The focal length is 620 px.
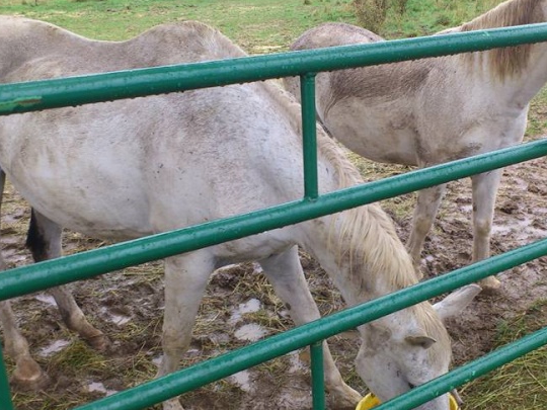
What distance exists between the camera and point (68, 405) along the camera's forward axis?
9.70ft

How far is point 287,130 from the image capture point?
238 cm

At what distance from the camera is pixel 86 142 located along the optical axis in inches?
110

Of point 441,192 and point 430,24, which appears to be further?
point 430,24

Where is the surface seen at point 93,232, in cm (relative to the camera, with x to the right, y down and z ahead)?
(-85, 13, 300)

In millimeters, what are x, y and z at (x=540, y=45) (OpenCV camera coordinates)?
(1449, -869, 3325)

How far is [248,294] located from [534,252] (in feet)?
7.51

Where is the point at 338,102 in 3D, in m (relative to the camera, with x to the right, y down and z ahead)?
(0.46, -0.71, 4.34)

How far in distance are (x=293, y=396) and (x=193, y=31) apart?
1.74m

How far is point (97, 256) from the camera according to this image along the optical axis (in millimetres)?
1236

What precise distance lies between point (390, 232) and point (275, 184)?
0.48m

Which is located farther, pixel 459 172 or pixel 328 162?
pixel 328 162

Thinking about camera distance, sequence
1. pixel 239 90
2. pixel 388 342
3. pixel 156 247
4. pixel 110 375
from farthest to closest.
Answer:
pixel 110 375 > pixel 239 90 > pixel 388 342 > pixel 156 247

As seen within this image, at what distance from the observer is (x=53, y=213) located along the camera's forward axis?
119 inches

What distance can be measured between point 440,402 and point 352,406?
703 mm

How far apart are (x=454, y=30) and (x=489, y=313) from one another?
1819mm

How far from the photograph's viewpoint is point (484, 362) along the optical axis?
194 cm

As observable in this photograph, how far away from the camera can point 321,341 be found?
159cm

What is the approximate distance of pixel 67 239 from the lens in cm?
475

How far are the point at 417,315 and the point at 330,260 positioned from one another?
1.23 ft

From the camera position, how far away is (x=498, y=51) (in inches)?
137

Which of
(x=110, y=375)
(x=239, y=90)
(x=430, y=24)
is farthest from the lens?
(x=430, y=24)
